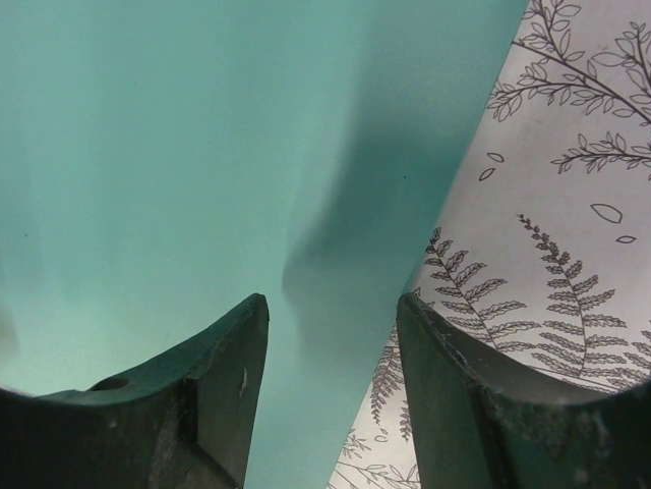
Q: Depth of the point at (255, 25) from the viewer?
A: 13.5 centimetres.
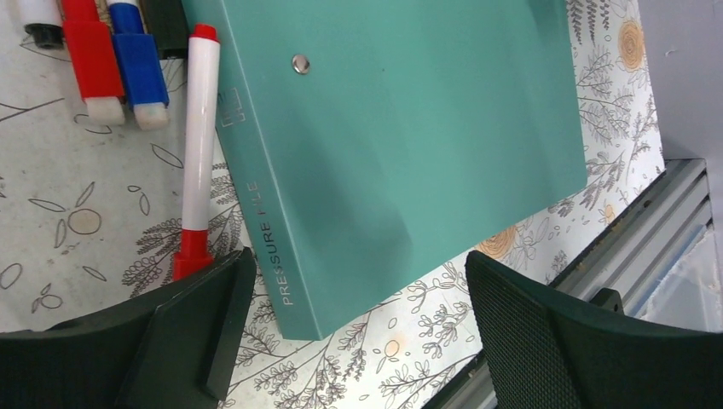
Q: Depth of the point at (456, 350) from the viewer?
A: 21.9 centimetres.
